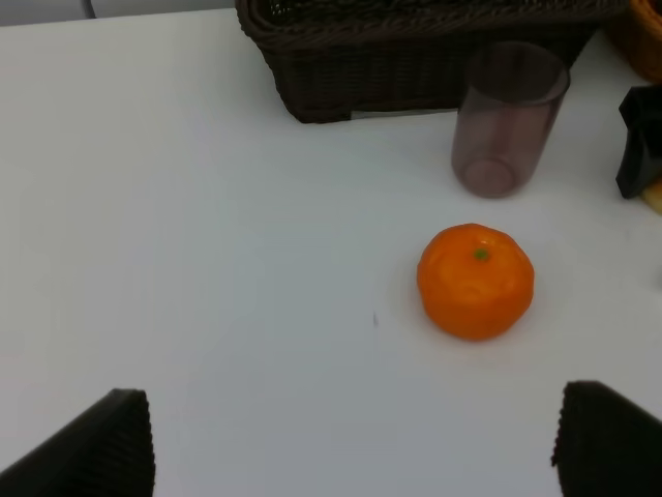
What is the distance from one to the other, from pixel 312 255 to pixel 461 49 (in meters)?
0.201

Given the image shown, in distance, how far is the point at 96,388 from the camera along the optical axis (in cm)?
40.9

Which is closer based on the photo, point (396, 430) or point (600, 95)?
point (396, 430)

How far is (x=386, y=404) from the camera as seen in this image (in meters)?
0.399

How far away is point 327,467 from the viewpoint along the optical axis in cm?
37.7

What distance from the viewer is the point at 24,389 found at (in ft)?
1.343

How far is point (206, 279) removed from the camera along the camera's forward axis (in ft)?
1.501

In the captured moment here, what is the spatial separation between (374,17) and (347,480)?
355mm

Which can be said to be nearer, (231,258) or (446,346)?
(446,346)

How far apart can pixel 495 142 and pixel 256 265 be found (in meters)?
0.194

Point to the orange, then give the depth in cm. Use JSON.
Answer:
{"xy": [476, 281], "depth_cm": 39.2}

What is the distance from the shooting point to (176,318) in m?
0.438

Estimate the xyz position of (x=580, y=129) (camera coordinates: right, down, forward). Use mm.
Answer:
(214, -98, 541)

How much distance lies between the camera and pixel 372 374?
1.350 feet

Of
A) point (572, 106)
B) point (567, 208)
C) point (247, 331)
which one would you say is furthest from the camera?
point (572, 106)

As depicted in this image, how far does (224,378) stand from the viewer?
41.2 centimetres

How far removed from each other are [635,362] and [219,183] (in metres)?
0.329

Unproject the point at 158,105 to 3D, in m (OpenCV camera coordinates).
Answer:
(-0.152, -0.125, 0.565)
